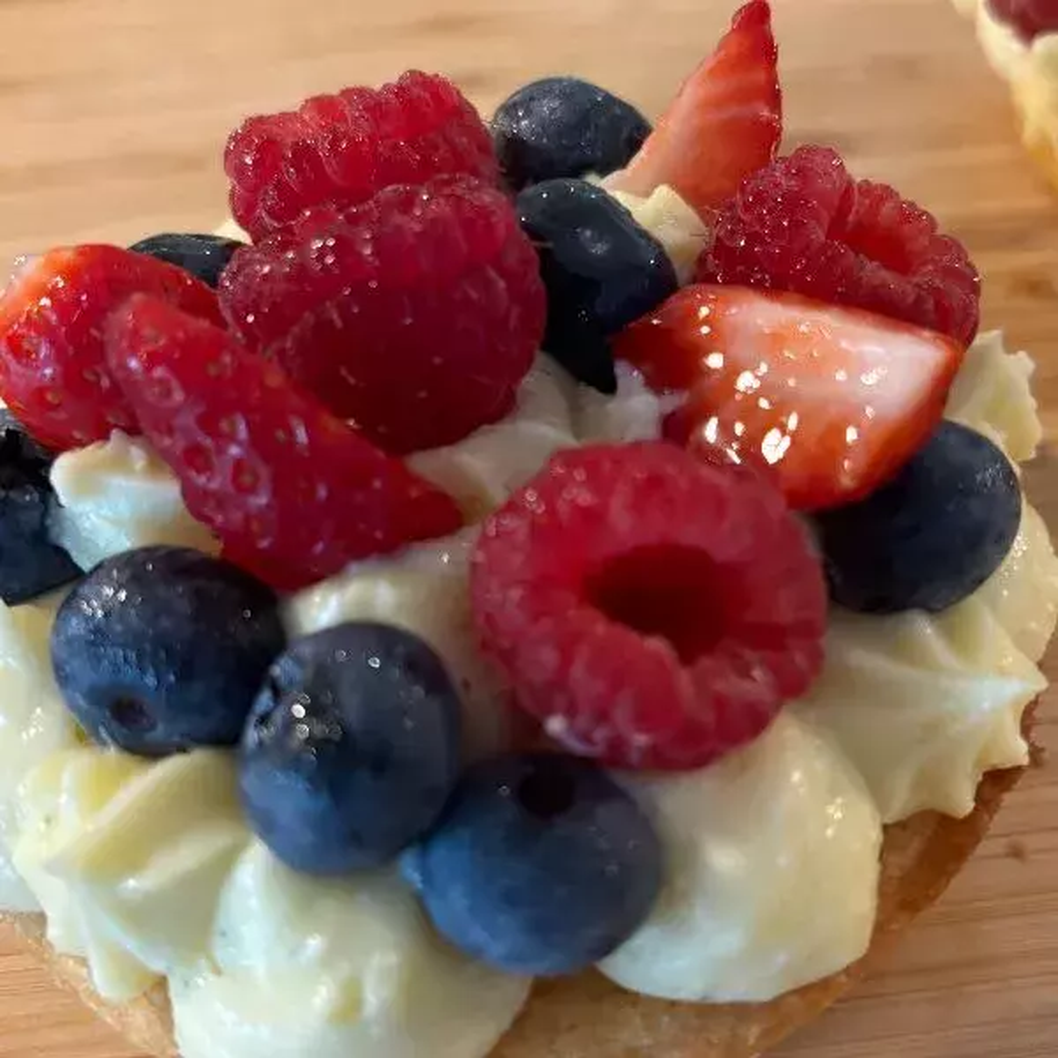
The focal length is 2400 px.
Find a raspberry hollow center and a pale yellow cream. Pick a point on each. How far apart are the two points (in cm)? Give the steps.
Raspberry hollow center: at (663, 596), depth ≈ 13.8 cm
Pale yellow cream: at (755, 873), depth ≈ 14.2 cm
Offset across the image ≈ 1.7 cm
Depth offset = 14.2 - 13.8 = 0.4 cm
Straight-line distance = √(offset across the image² + depth offset²) = √(1.7² + 0.4²) = 1.7 cm
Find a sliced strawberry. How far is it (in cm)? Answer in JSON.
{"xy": [263, 452], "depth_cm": 14.0}
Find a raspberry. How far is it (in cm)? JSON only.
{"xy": [648, 605], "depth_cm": 13.8}
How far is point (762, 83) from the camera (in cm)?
18.1
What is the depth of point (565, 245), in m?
0.16
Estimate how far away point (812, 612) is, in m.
0.14
